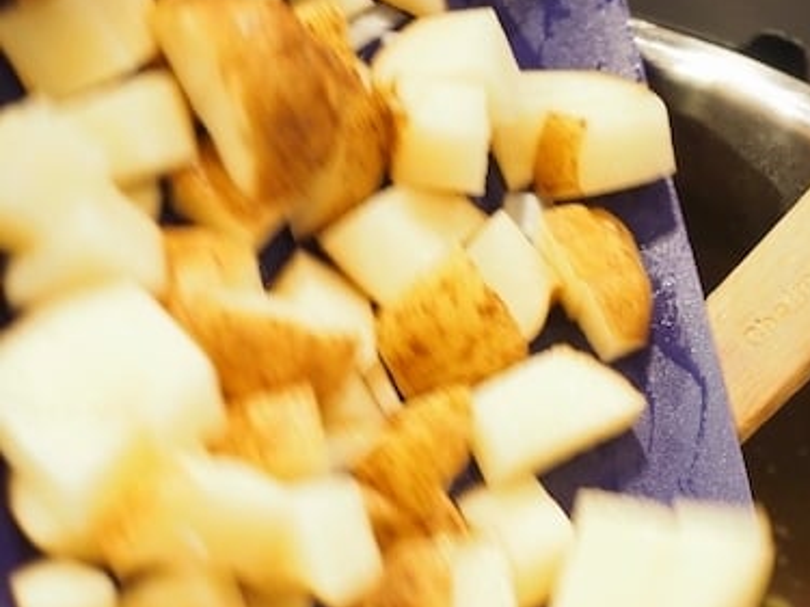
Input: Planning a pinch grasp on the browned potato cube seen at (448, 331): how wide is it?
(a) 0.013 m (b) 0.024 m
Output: b
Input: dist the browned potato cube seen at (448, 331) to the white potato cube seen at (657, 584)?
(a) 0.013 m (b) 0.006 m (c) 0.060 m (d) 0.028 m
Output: c
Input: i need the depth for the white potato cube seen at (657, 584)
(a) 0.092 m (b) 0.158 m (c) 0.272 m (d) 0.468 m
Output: d
